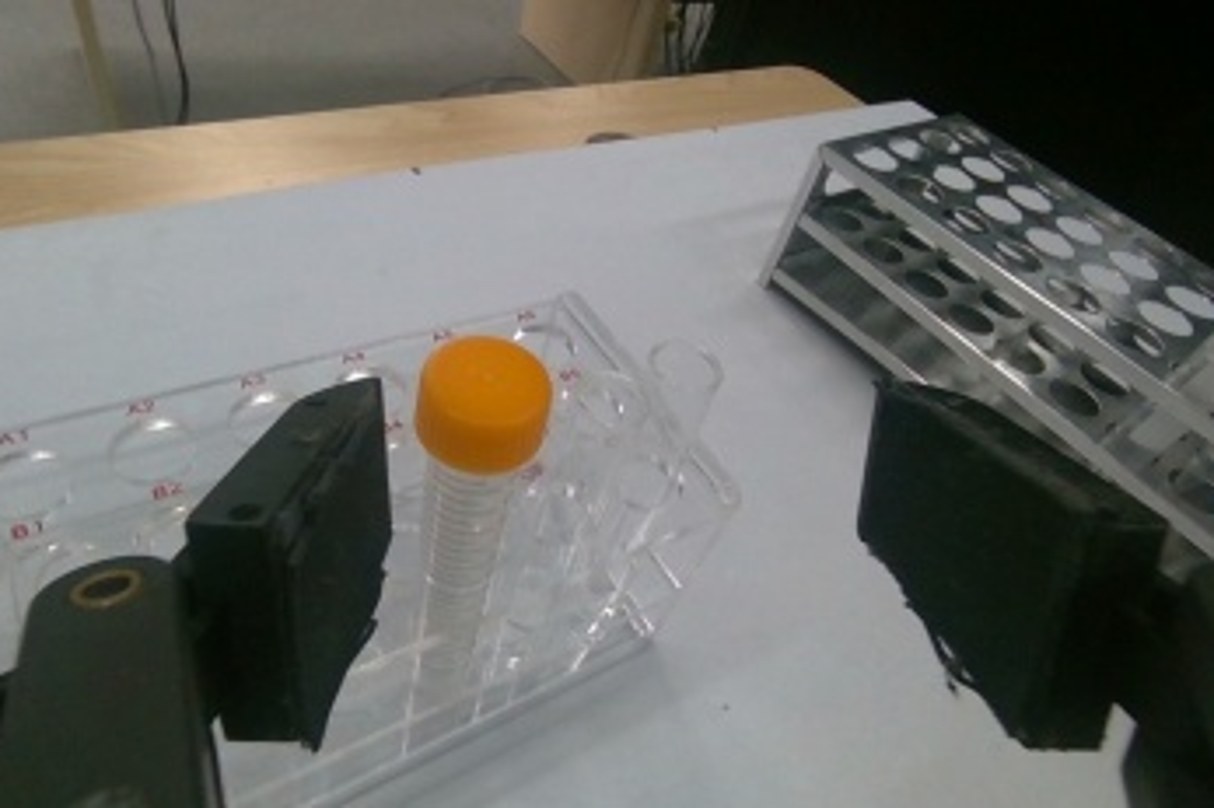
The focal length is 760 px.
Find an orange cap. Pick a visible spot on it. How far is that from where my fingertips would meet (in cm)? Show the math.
Where the fingertips would meet: at (616, 433), depth ≈ 11.2 cm
Orange cap: at (484, 379), depth ≈ 11.7 cm
Forward = object depth - fingertip depth = 11.7 - 11.2 = 0.5 cm
Right of the fingertips ≈ -2.0 cm
Down from the fingertips ≈ -0.8 cm
Straight-line distance = √(forward² + right² + down²) = √(0.5² + (-2.0)² + (-0.8)²) = 2.2 cm
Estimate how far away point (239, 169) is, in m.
0.386
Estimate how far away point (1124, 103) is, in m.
0.874
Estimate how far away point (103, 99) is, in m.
1.378
